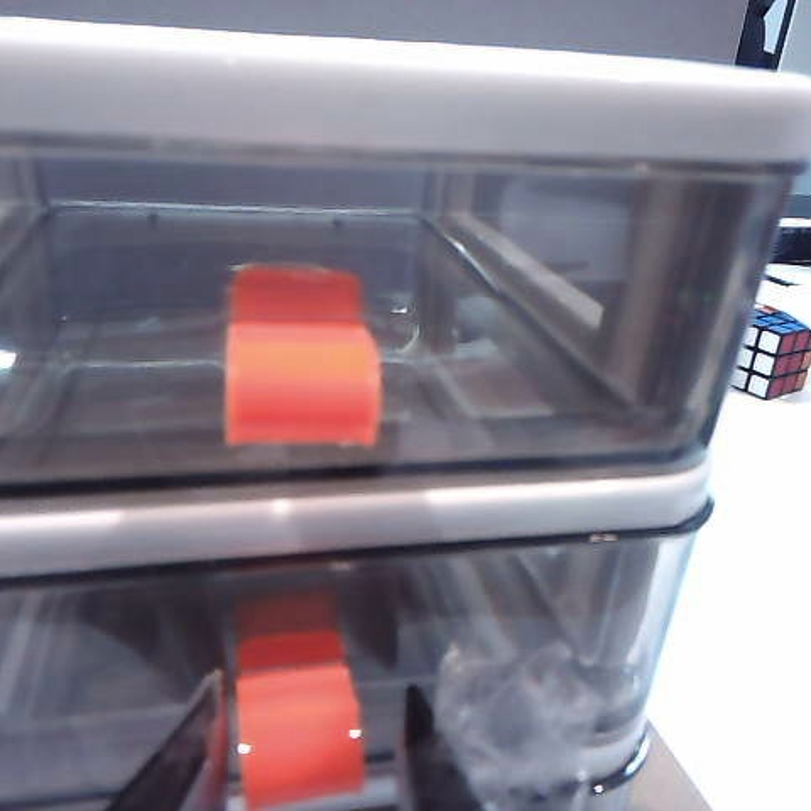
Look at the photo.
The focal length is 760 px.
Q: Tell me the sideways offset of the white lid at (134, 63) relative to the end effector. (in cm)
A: Roughly 1.7 cm left for the white lid at (134, 63).
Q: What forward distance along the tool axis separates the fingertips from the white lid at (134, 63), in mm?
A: It's 20 mm.
